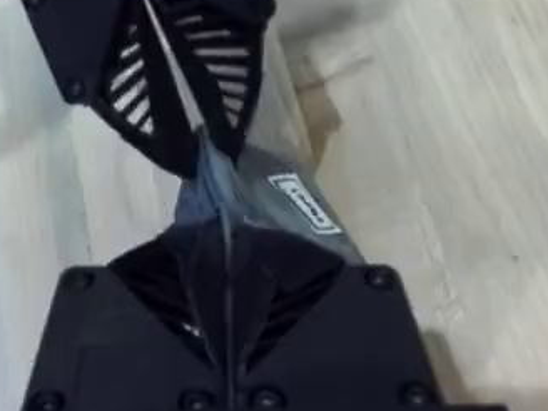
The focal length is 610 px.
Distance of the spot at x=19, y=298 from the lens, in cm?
34.9 centimetres

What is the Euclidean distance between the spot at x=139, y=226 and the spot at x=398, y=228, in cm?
14.1 centimetres

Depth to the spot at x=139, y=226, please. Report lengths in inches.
13.5 inches

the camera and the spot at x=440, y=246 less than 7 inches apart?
no

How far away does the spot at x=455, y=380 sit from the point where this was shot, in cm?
28.7 centimetres

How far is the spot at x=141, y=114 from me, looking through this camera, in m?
0.245 metres

